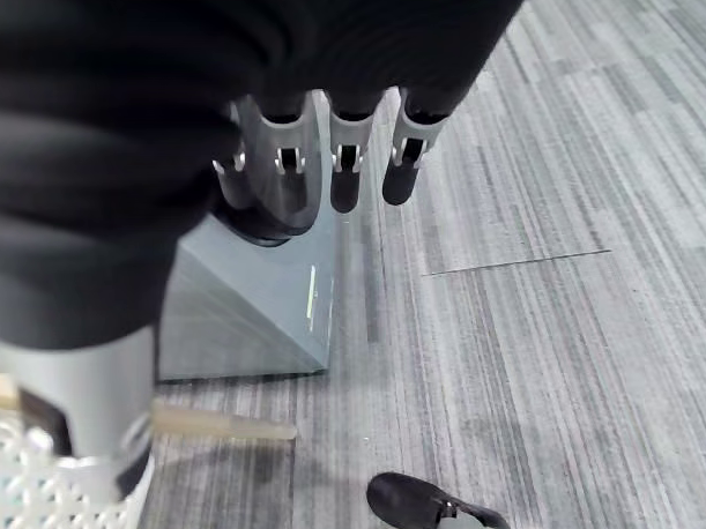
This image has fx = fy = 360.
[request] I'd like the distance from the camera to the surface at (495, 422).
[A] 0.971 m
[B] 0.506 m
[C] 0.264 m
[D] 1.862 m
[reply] B
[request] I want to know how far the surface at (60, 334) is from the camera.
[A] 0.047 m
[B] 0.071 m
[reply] B
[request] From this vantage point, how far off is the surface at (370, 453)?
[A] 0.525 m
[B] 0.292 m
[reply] A
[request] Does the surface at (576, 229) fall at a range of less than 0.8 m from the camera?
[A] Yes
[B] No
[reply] A
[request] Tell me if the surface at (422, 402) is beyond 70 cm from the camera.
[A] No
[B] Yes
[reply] A
